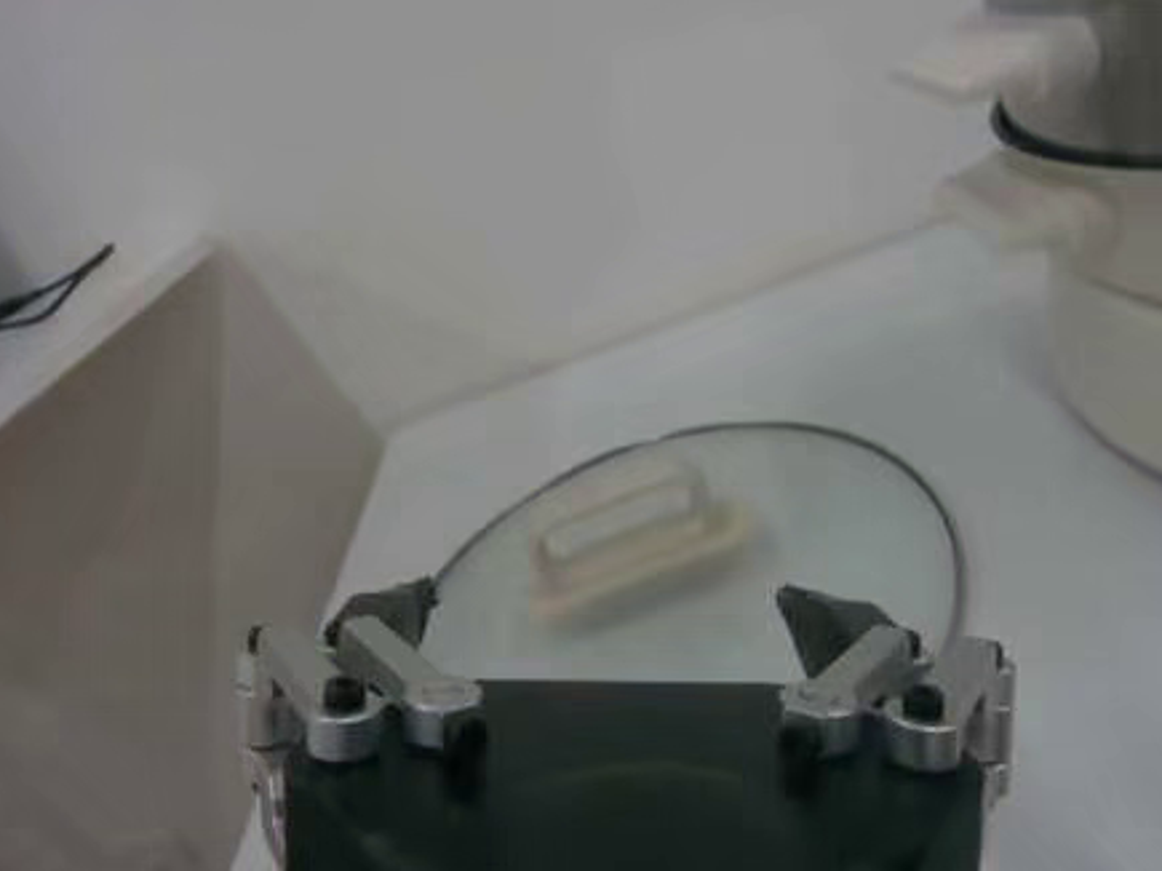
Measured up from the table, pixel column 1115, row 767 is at 0.0 cm.
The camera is 27.4 cm above the table.
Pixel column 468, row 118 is 19.6 cm above the table.
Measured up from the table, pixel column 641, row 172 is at 11.6 cm.
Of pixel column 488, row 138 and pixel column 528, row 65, pixel column 488, row 138 is lower.
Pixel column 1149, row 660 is 0.0 cm above the table.
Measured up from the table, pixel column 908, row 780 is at 16.4 cm.
